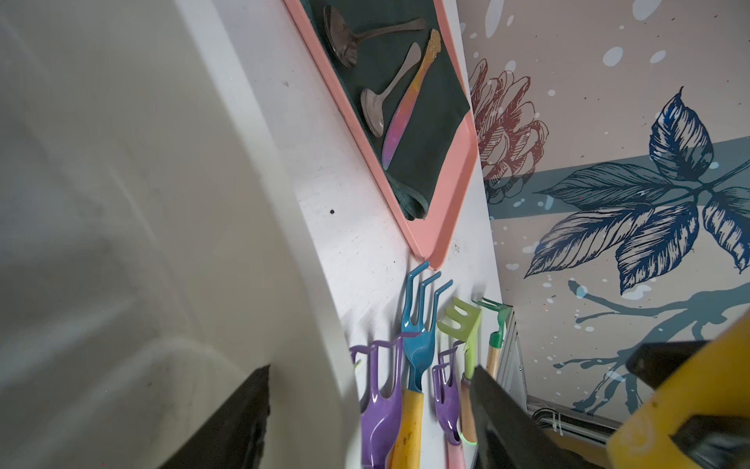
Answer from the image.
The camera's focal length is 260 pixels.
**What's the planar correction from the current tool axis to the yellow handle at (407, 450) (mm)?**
Right by 32 millimeters, down by 171 millimeters.

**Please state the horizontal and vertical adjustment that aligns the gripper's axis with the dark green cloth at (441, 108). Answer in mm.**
Right by 90 millimeters, up by 65 millimeters.

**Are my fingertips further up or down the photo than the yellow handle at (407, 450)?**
Up.

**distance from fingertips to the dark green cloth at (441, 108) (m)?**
0.318 meters.

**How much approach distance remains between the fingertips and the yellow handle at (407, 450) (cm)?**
5.8 centimeters.

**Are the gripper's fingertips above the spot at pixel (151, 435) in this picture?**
Yes.

